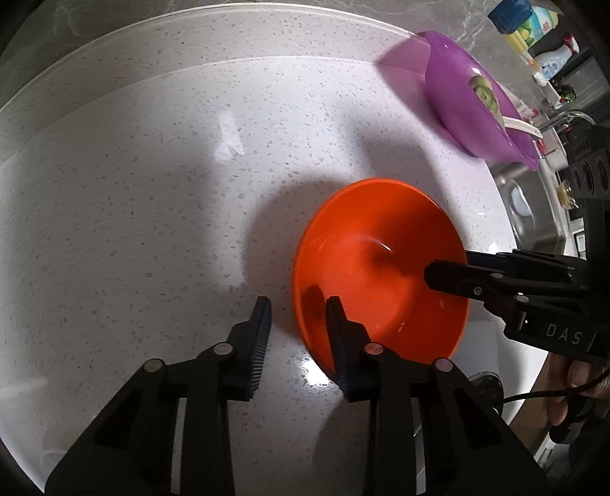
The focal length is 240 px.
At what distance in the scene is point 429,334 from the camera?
4.89 inches

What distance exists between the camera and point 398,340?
5.19 inches

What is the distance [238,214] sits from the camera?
0.128 meters

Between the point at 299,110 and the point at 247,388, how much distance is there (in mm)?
175

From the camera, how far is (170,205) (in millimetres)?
117

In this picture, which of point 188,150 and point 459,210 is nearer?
point 188,150

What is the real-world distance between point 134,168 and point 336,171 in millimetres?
134

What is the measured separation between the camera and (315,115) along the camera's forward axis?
0.157m

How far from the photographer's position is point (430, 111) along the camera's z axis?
0.710 feet

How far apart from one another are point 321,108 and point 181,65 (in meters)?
0.124

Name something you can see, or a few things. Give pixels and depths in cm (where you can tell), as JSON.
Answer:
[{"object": "white speckled counter", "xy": [153, 190], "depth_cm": 11.5}, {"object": "empty orange bowl", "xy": [381, 267], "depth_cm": 14.3}, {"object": "steel sink", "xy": [522, 202]}]

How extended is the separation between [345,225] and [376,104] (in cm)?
14.7

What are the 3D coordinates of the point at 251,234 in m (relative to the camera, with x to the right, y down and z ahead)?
(-0.025, -0.009, 0.129)

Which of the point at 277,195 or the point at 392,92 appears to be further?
the point at 392,92

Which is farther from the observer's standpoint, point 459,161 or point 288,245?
point 459,161

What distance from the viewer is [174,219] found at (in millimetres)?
117

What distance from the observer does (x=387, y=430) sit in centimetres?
4.4

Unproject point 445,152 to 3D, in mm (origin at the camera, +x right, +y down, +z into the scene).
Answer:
(165, -110, 205)
